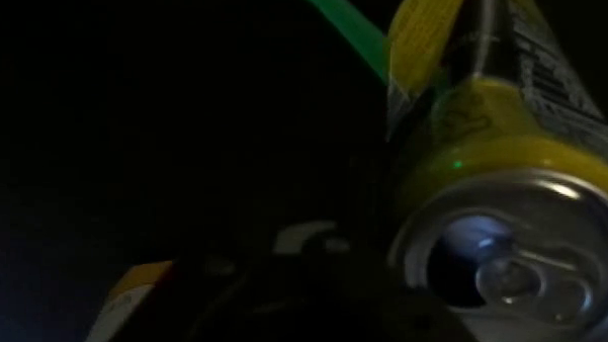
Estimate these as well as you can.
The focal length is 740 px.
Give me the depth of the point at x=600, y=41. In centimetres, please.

31.1

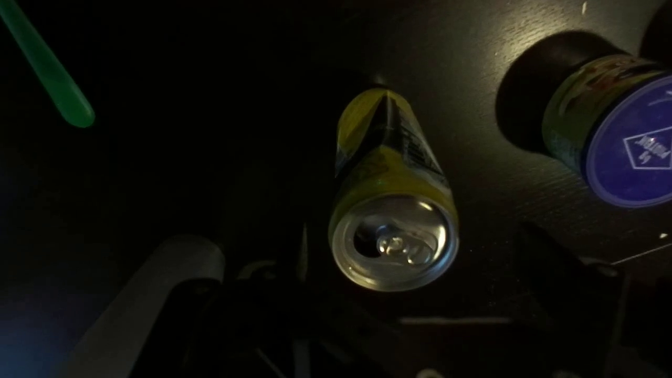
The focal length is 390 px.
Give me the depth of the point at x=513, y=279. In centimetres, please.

36.4

